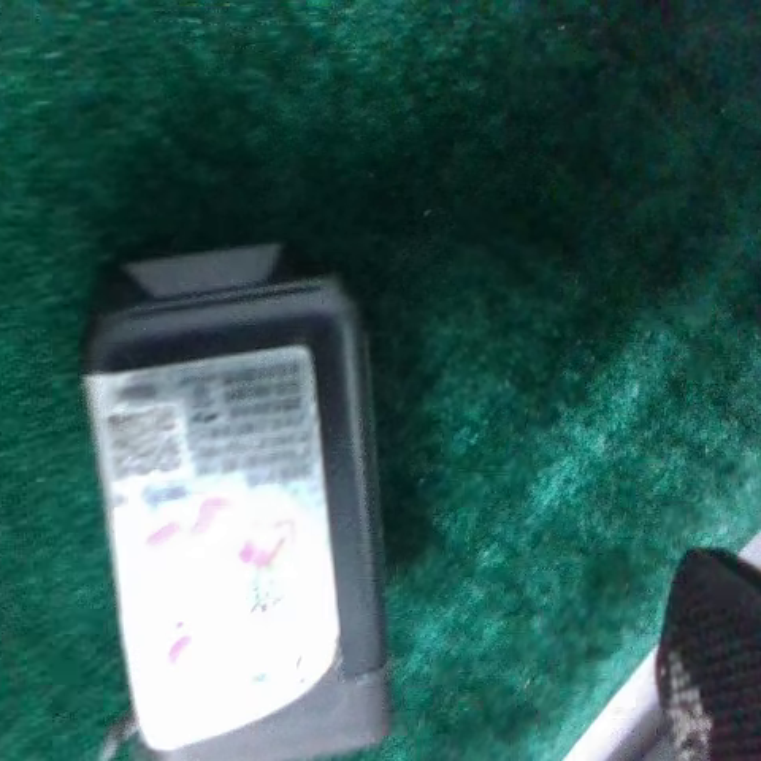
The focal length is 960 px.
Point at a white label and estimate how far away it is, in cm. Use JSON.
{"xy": [208, 443], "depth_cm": 14.0}
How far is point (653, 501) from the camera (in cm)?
20.2
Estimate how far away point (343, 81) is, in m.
0.168
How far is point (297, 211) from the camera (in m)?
0.174
